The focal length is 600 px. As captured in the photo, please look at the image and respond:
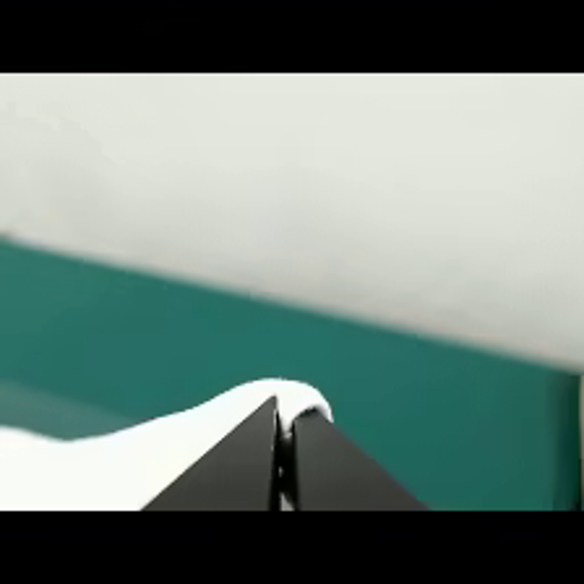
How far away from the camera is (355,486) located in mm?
110

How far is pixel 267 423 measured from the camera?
0.475 feet

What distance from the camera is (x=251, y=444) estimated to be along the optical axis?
13.2 cm

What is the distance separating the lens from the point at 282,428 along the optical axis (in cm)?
14.9

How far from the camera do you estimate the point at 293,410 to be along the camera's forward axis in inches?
6.04

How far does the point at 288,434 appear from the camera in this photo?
0.148 metres

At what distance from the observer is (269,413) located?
6.00 inches

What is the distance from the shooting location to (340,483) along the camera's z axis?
0.366ft
